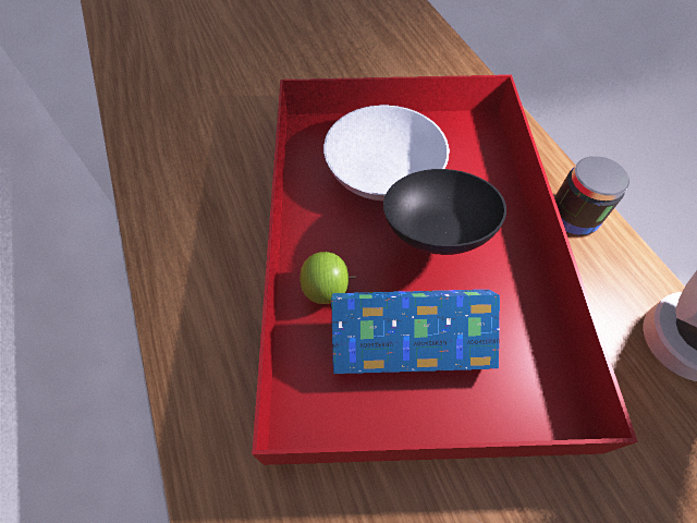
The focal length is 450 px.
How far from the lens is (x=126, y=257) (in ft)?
2.230

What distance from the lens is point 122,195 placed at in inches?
29.24

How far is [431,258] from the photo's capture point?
67.5 cm

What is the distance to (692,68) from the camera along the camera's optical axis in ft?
6.811

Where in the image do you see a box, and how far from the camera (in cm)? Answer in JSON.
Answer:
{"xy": [415, 330], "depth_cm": 54.8}

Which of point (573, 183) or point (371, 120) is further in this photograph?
point (371, 120)

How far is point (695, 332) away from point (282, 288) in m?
0.528

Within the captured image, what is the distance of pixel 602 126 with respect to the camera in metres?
1.875

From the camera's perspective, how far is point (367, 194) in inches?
26.51

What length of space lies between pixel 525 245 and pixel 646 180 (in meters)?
1.377

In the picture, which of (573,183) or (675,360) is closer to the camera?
(675,360)

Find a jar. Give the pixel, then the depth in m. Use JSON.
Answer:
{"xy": [590, 194], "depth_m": 0.626}

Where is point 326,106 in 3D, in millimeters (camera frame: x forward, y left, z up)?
(826, 41, 282)

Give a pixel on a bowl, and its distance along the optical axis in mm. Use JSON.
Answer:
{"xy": [444, 210], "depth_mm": 664}

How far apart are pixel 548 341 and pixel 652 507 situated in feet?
0.681

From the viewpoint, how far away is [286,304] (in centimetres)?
63.6

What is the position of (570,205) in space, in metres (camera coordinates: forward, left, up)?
(0.660, -0.322, 0.081)

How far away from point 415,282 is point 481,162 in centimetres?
26.8

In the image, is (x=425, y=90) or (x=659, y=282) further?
(x=425, y=90)

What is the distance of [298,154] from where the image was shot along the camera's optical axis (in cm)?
78.7
